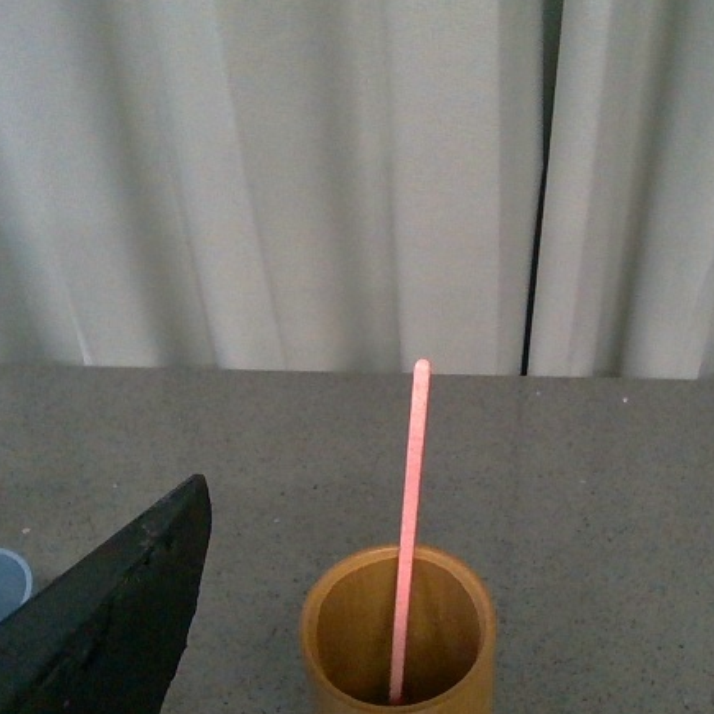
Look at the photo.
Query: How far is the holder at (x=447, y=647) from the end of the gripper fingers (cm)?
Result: 23.3 cm.
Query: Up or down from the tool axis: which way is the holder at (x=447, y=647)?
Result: Down.
